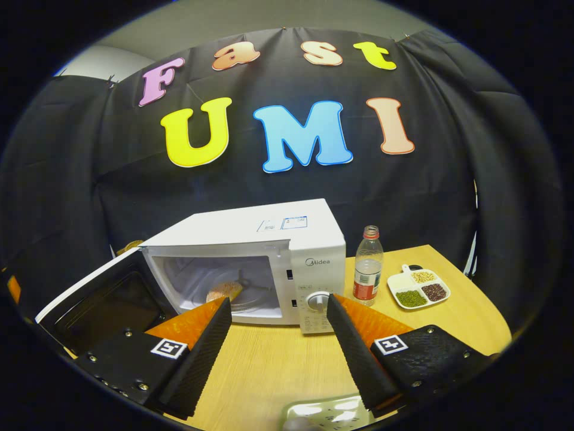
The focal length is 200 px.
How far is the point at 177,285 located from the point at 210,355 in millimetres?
380

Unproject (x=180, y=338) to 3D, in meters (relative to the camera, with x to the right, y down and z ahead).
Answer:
(-0.057, 0.076, 0.072)

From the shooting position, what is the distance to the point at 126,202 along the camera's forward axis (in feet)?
2.266

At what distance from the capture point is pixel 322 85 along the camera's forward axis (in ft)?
1.989

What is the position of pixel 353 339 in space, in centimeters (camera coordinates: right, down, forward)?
(3.8, 7.6, 8.1)

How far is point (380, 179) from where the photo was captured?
676mm

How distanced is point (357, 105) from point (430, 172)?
438 millimetres

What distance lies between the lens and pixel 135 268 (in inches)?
11.00

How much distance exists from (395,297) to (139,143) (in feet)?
3.847

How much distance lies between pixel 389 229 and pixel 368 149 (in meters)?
0.369

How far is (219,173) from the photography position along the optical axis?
701mm

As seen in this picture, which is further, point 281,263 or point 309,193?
point 309,193

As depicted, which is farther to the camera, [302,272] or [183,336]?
[302,272]

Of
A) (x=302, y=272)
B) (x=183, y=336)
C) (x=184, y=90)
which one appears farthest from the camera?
(x=184, y=90)

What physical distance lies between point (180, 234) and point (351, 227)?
0.607 metres

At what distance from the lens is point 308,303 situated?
275 mm

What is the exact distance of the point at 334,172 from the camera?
686 millimetres

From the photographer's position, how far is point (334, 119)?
2.098 ft

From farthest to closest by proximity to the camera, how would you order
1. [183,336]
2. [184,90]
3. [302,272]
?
1. [184,90]
2. [302,272]
3. [183,336]

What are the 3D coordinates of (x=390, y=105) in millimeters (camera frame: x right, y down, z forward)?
(442, -527, 598)

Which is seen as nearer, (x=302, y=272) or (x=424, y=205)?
(x=302, y=272)

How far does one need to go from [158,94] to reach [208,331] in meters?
1.076

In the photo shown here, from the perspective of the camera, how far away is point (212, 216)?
0.495 meters
